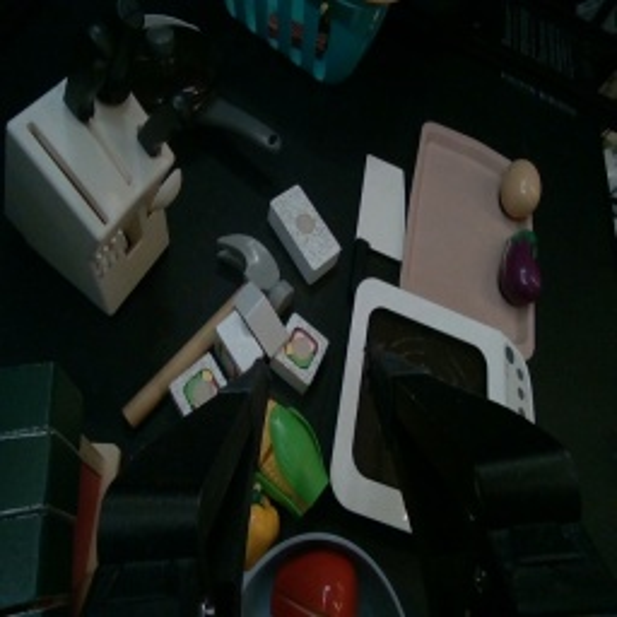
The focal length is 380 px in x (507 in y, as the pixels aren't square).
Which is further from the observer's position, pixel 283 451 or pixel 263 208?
pixel 263 208

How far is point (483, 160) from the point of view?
51.8cm

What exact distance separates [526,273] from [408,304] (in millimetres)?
155

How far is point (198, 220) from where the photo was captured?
0.397 m

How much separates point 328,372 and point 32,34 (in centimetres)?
45.3

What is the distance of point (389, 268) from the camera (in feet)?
1.399

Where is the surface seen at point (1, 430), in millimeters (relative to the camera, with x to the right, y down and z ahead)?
(-129, 37, 156)

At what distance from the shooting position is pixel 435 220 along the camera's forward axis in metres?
0.467

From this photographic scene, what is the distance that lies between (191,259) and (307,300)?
0.397 ft

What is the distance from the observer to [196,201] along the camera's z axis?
405mm

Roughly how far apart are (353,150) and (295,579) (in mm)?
370

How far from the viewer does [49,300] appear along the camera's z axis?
0.339 m

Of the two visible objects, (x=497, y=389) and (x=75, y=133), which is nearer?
(x=75, y=133)

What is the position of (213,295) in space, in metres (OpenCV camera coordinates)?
(-0.095, -0.012, 0.371)

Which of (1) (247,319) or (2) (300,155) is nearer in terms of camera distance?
(1) (247,319)

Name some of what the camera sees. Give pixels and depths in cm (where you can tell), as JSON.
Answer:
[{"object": "hammer", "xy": [208, 326]}, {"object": "white block", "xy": [85, 184], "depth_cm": 26.3}]

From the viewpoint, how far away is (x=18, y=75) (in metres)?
0.416

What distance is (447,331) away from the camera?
37.8 cm
